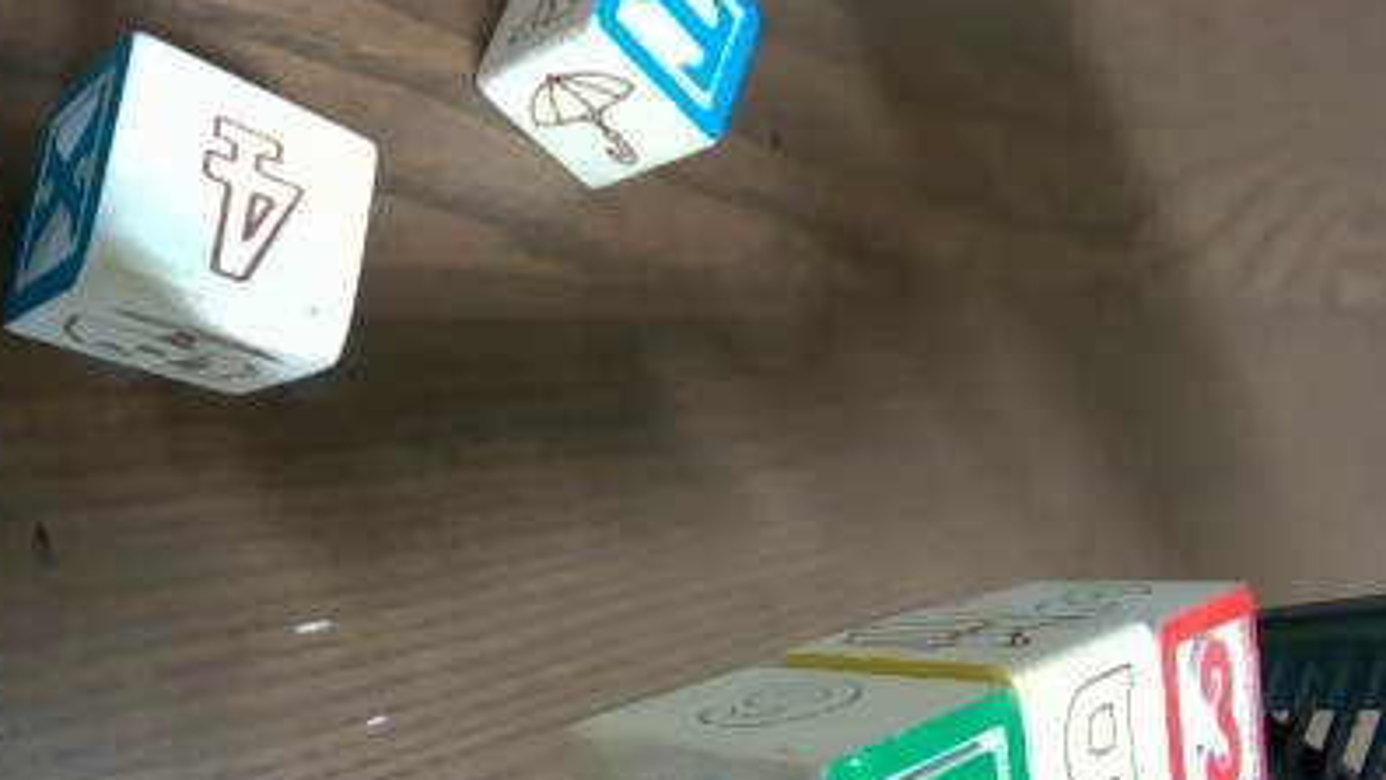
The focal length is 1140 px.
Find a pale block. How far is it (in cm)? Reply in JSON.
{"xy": [187, 267], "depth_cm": 12.1}
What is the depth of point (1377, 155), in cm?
59.7
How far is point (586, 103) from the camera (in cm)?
18.1
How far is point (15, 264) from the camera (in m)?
0.137
